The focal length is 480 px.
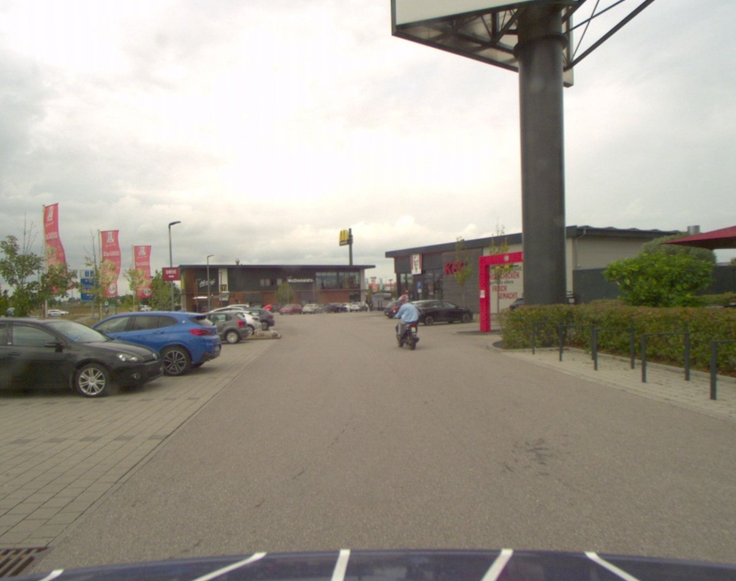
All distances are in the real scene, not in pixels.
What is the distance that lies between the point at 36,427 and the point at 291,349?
1131 centimetres

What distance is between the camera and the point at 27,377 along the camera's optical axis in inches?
318

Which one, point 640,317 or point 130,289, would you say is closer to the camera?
point 640,317

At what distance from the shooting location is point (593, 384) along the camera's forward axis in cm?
855

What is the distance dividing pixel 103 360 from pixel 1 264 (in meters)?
12.9

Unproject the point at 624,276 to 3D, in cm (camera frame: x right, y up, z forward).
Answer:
(611, 31, 1182)

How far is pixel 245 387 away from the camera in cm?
980

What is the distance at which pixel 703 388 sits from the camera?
7.97m

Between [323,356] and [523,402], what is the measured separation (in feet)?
28.1

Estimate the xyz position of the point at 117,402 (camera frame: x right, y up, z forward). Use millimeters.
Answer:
(-4638, -2069, 8537)

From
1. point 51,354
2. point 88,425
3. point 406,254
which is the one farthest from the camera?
point 406,254

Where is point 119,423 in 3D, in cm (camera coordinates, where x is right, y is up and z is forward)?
(-370, -198, 684)

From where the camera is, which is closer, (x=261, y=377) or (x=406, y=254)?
(x=261, y=377)

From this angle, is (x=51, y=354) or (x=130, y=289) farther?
(x=130, y=289)

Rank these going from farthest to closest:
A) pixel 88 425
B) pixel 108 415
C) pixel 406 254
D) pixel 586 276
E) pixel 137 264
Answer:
pixel 406 254, pixel 137 264, pixel 586 276, pixel 108 415, pixel 88 425

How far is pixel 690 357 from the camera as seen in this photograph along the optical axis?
29.0 feet

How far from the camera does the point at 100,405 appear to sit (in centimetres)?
818

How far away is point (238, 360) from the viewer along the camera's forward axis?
48.9 ft

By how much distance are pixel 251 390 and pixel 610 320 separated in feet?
26.8

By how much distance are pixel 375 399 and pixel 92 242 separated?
900 inches

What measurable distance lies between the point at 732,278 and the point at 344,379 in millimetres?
30907

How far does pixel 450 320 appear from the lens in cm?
2930

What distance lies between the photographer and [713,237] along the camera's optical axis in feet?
38.9
